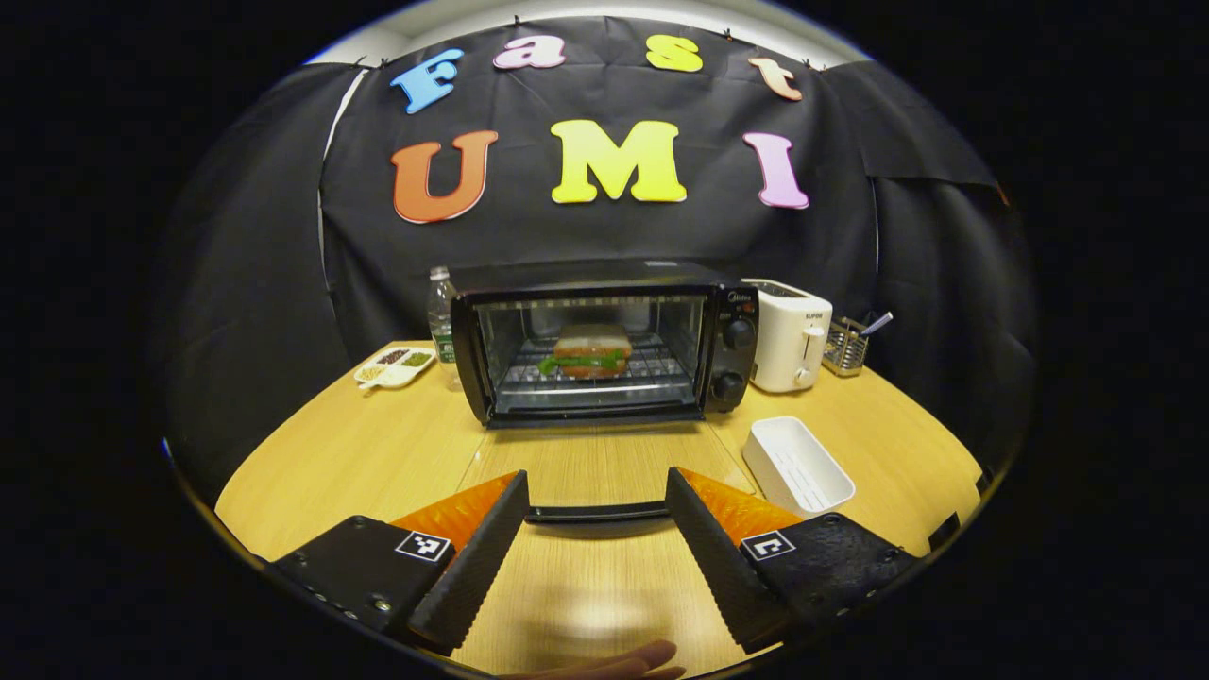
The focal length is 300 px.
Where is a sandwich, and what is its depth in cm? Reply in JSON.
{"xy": [590, 349], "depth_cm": 37.7}
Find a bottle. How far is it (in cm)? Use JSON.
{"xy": [440, 316], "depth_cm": 41.0}
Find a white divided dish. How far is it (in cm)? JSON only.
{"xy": [395, 366], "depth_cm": 47.8}
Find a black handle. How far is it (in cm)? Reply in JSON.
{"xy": [597, 513], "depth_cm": 21.0}
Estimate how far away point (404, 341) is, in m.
0.73
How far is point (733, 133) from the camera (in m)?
0.58
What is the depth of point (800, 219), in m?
0.64
